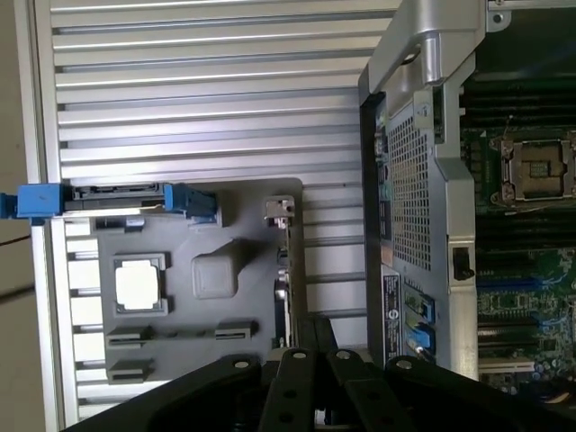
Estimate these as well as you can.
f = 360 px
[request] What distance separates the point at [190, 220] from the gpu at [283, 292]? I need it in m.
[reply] 0.134 metres
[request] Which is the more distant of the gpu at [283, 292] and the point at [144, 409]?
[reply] the gpu at [283, 292]
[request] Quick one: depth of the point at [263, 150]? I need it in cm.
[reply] 37.8 centimetres
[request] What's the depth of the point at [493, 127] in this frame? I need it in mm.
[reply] 356 millimetres
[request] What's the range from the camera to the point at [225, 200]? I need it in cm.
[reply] 37.1 centimetres
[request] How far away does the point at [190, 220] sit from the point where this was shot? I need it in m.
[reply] 0.370 metres
